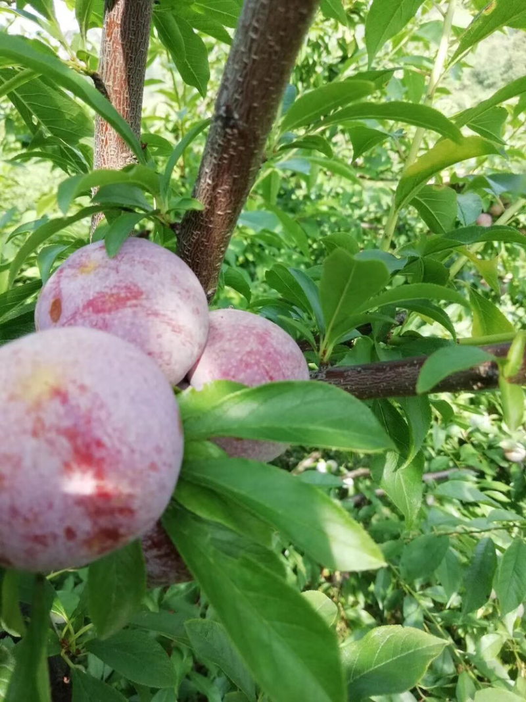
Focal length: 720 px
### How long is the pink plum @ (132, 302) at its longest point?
Around 5.0 centimetres.

